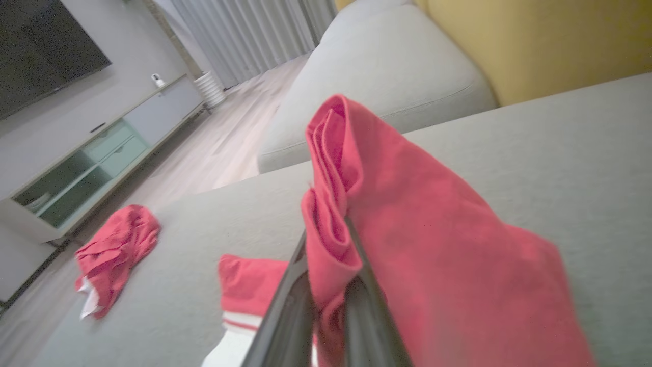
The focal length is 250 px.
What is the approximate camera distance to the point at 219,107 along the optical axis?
307.6cm

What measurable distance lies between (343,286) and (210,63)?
4.439 metres

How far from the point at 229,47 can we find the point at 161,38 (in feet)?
2.811

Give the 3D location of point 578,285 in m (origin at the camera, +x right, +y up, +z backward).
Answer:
(0.157, -0.051, -0.150)

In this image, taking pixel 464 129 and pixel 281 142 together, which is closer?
pixel 464 129

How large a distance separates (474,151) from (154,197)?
6.659ft

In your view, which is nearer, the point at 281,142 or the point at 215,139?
the point at 281,142

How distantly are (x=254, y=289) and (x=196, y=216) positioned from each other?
0.944ft

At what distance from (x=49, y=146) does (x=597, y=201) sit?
2882 mm

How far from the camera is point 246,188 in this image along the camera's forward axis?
0.445 metres

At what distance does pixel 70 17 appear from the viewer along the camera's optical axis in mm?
1985

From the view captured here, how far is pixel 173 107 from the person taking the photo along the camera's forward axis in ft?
8.223

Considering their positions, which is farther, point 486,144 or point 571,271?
point 486,144

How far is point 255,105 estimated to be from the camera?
241.8 centimetres

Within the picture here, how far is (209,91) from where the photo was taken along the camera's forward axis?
3.103m

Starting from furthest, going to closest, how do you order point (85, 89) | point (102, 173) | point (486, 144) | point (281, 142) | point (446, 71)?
point (85, 89), point (102, 173), point (281, 142), point (446, 71), point (486, 144)

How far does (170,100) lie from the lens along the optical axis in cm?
248.7

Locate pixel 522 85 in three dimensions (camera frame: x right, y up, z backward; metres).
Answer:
(0.333, 0.202, -0.415)

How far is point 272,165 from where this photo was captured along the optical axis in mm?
625

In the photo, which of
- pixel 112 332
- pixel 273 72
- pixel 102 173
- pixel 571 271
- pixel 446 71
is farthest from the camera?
pixel 273 72

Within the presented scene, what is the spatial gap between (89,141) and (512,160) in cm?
250.7

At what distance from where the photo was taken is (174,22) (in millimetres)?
3080

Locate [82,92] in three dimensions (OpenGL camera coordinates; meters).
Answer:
(-2.115, 0.972, -2.077)
